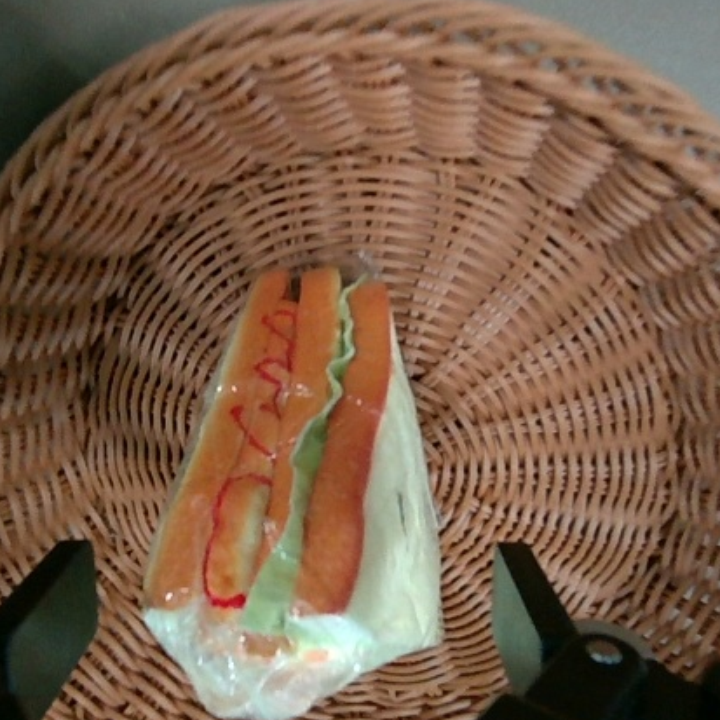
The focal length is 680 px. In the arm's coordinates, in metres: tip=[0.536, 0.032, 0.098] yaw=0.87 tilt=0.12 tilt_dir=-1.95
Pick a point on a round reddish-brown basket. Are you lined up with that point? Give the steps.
Round reddish-brown basket: at (626, 326)
Where the gripper would land: (299, 553)
Gap right in the image ≈ 0.098 m
Gap up in the image ≈ 0.039 m
Image right, in the arm's axes = (cos(yaw), sin(yaw)) = (cos(0.87), sin(0.87)) = (0.645, 0.764)
Image up, in the arm's axes = (-sin(yaw), cos(yaw)) = (-0.764, 0.645)
Move = gap right * image right + gap up * image up = 0.098 * (0.645, 0.764) + 0.039 * (-0.764, 0.645) = (0.033, 0.100) m
Goal = tip + move = (0.536, 0.032) + (0.033, 0.100) = (0.569, 0.132) m
Length of the move = sqrt(0.033^2 + 0.100^2) = 0.105 m
Lined up (within 0.02 m)? 0.105 >= 0.02, so no
